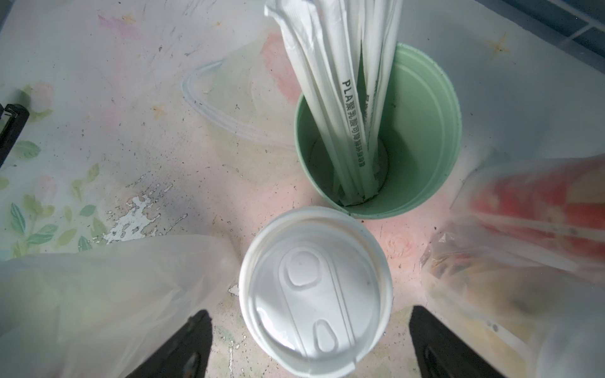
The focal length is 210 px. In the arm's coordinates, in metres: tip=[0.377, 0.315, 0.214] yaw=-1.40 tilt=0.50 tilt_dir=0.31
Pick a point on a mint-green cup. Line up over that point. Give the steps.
Mint-green cup: at (425, 137)
Going straight down, the gripper lands at: (309, 300)
Offset right in the picture ≈ 0.090 m
Offset up in the picture ≈ 0.099 m
Picture right, in the arm's axes = (cos(yaw), sin(yaw)) = (cos(-1.40), sin(-1.40)) = (0.170, -0.985)
Picture up, in the arm's axes = (-sin(yaw), cos(yaw)) = (0.985, 0.170)
Move = offset right · picture right + offset up · picture up = 0.090 · (0.170, -0.985) + 0.099 · (0.985, 0.170) = (0.113, -0.072) m
Target = tip + move = (0.377, 0.315) + (0.113, -0.072) = (0.490, 0.243) m
Distance to move = √(0.113² + (-0.072)²) = 0.134 m
Lined up before moving (within 0.02 m)? 0.134 ≥ 0.02, so no
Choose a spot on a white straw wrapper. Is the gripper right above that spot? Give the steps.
White straw wrapper: at (352, 120)
Going straight down, the gripper lands at: (309, 300)
Offset right in the picture ≈ 0.029 m
Offset up in the picture ≈ 0.107 m
Picture right, in the arm's axes = (cos(yaw), sin(yaw)) = (cos(-1.40), sin(-1.40)) = (0.170, -0.985)
Picture up, in the arm's axes = (-sin(yaw), cos(yaw)) = (0.985, 0.170)
Move = offset right · picture right + offset up · picture up = 0.029 · (0.170, -0.985) + 0.107 · (0.985, 0.170) = (0.110, -0.010) m
Target = tip + move = (0.377, 0.315) + (0.110, -0.010) = (0.487, 0.305) m
Distance to move = √(0.110² + (-0.010)²) = 0.110 m
Lined up (within 0.02 m)? 0.110 ≥ 0.02, so no
